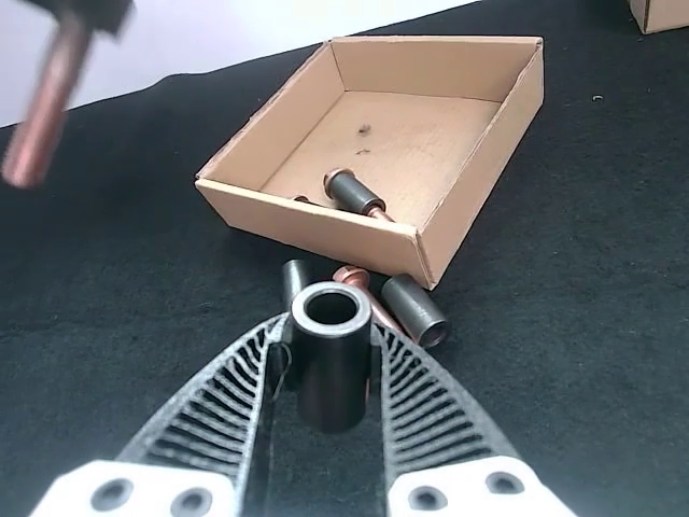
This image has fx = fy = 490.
How far is the black sleeve at (333, 373) from where the picture was taken? (Unit: m) Leave out the unit. 0.116
Say the depth of the surface at (459, 421). (Unit: m) Leave out the unit. 0.091
Distance, the black sleeve at (333, 373) to the surface at (596, 341)? (Unit: m) Leave out the unit. 0.133
how far between the surface at (419, 89) and the surface at (69, 422)
(Unit: m) Leave out the unit. 0.292
